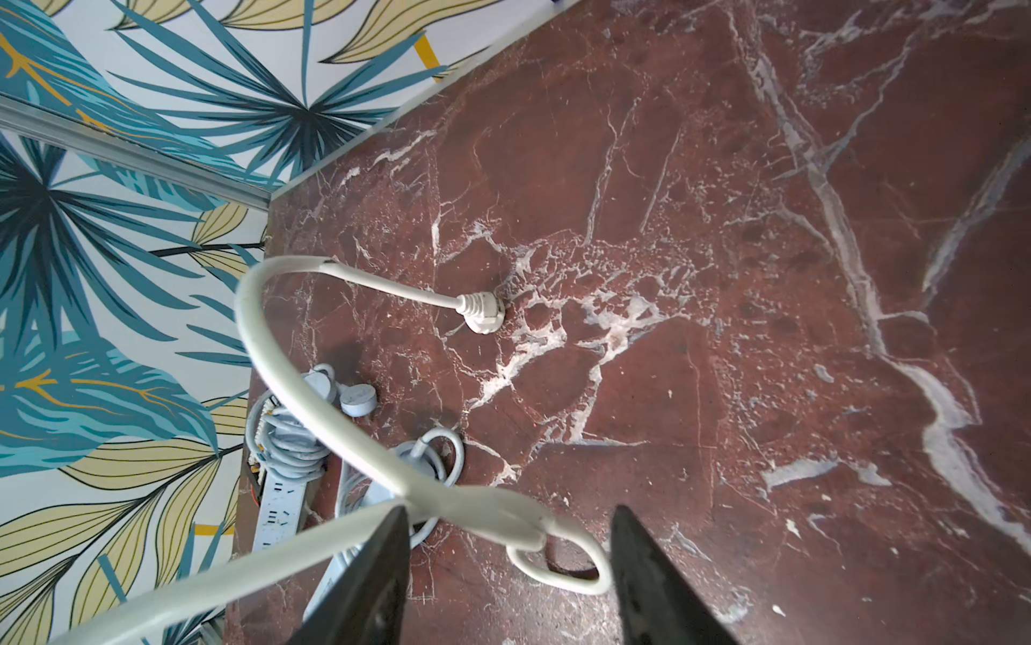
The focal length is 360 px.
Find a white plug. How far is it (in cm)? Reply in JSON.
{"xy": [481, 307], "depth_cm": 30.4}
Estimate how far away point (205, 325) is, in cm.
66.1
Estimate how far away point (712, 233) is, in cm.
22.6
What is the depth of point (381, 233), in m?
0.445
